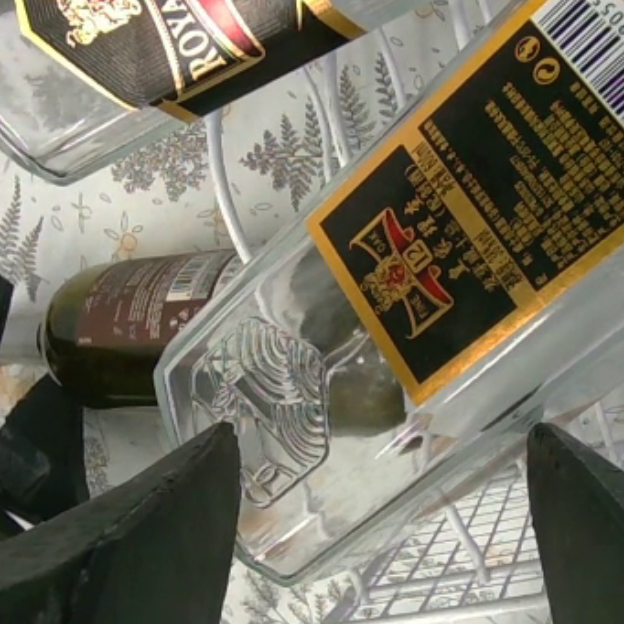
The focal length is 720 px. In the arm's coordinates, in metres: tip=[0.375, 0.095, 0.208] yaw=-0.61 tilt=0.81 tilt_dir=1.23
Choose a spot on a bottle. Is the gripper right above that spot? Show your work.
Bottle: pixel (75, 26)
Going straight down, the gripper lands at: (381, 443)
Error right in the picture: about -0.066 m
Error up in the picture: about 0.089 m
Picture right, in the arm's axes = (cos(yaw), sin(yaw)) = (cos(-0.61), sin(-0.61)) = (0.820, -0.573)
Picture up, in the arm's axes = (-sin(yaw), cos(yaw)) = (0.573, 0.820)
Move = error right * picture right + error up * picture up = -0.066 * (0.820, -0.573) + 0.089 * (0.573, 0.820) = (-0.003, 0.111) m
New position = tip + move = (0.375, 0.095) + (-0.003, 0.111) = (0.372, 0.206) m
Distance to move = sqrt((-0.003)^2 + 0.111^2) = 0.111 m
Lined up (within 0.02 m)? 0.111 >= 0.02, so no
